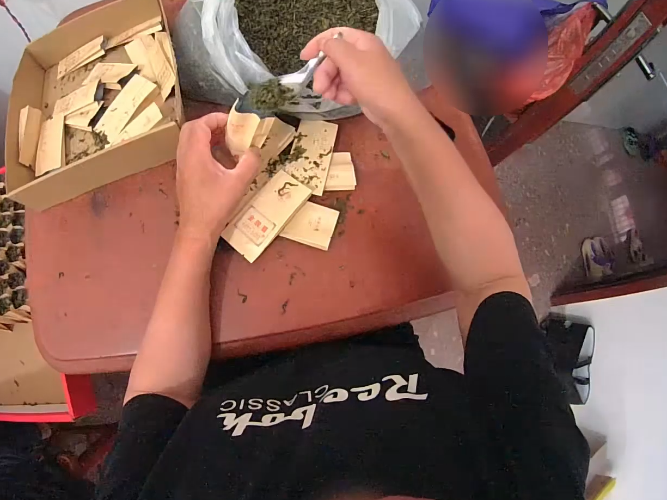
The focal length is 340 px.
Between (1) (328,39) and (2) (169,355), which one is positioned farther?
(2) (169,355)

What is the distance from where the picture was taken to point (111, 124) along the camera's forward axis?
15.37 inches

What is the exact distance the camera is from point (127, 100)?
393mm

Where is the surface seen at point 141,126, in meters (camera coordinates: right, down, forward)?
(-0.258, -0.175, 0.384)

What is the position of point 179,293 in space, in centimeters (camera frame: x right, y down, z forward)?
(-16.2, 4.7, 32.7)

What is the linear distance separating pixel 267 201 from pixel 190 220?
4.01 inches

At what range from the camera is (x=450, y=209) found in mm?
317

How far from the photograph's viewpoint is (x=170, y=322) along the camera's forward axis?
32.2 cm

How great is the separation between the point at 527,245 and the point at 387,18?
143.4 cm

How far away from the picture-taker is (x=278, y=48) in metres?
0.426

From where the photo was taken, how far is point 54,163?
1.159ft

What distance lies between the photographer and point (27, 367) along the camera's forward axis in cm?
43.8

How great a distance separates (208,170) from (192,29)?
0.816ft

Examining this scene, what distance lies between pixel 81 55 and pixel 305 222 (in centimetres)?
51.4

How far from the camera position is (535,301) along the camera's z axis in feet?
4.696

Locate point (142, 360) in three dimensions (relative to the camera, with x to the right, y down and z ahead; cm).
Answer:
(-20.5, 12.4, 30.9)

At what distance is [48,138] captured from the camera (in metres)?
0.358

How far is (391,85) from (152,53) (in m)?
0.396

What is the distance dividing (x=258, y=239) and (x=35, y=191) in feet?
1.333
